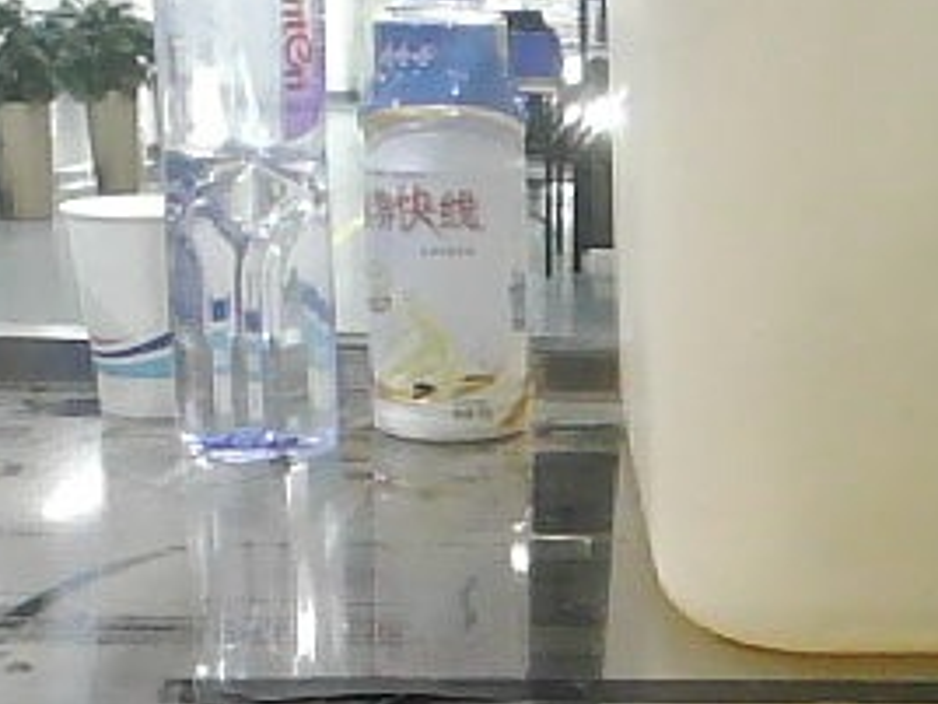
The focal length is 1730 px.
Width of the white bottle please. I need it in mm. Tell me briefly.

60 mm

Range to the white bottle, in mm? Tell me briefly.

About 645 mm from the camera.

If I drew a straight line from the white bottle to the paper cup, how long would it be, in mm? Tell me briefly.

Around 146 mm, point to point.

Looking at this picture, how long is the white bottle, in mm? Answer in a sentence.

That's around 160 mm.

